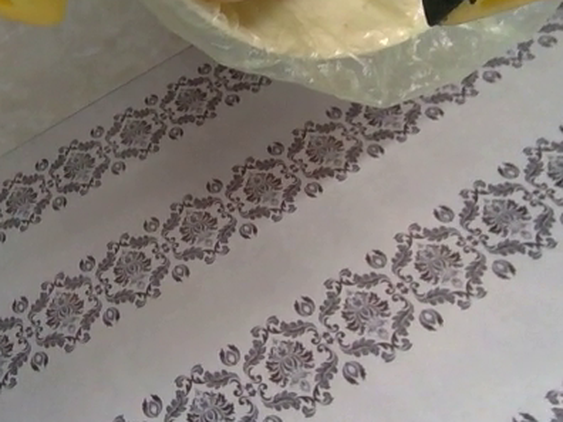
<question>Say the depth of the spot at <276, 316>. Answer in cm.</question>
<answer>38.3</answer>
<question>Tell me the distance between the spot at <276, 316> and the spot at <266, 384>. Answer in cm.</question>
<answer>4.7</answer>
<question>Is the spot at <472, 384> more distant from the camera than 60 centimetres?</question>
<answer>nope</answer>
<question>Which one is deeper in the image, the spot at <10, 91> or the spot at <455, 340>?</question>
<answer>spot at <10, 91></answer>
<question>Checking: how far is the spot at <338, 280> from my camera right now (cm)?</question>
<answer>38.9</answer>
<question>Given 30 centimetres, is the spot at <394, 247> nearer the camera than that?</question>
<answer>nope</answer>
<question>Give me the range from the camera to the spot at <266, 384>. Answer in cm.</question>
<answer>35.8</answer>
